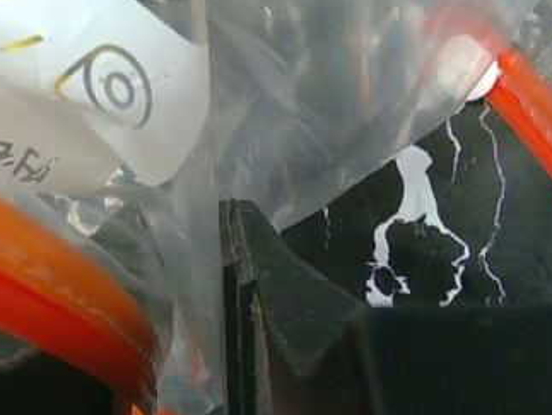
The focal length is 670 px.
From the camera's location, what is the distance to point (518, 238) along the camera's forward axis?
0.548 ft

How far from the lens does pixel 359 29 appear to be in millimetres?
185

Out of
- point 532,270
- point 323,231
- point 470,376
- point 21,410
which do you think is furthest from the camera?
point 323,231

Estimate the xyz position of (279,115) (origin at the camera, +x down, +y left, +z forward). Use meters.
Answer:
(-0.027, -0.001, 0.193)

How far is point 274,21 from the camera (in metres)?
0.190

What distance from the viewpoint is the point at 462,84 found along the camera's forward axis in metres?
0.171

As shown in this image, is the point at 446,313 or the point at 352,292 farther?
the point at 352,292

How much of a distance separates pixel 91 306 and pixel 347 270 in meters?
0.116

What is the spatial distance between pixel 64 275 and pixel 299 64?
0.130 metres

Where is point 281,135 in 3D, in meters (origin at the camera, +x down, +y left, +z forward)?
(-0.021, -0.001, 0.193)

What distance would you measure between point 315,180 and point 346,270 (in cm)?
2.6

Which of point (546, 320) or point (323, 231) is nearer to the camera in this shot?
point (546, 320)

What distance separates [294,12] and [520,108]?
67 millimetres

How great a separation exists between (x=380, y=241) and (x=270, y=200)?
3.4 centimetres

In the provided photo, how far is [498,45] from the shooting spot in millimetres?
166

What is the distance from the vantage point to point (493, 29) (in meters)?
0.167

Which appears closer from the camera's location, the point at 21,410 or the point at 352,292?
the point at 21,410

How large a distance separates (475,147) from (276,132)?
55mm

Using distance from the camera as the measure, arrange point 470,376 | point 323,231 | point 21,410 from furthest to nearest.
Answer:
1. point 323,231
2. point 21,410
3. point 470,376

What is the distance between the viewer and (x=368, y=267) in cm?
18.2

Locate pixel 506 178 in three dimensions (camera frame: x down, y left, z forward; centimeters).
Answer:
(-0.7, -5.5, 16.7)

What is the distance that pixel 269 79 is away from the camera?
0.192 meters

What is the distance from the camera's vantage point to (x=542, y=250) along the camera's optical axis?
6.49 inches
